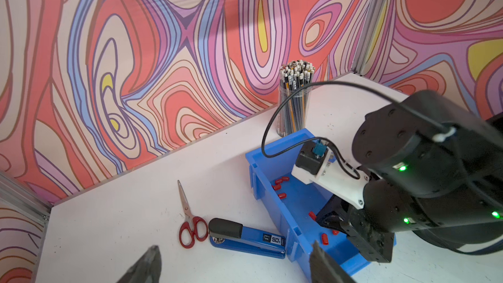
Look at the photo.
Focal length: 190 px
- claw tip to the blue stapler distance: 27 cm
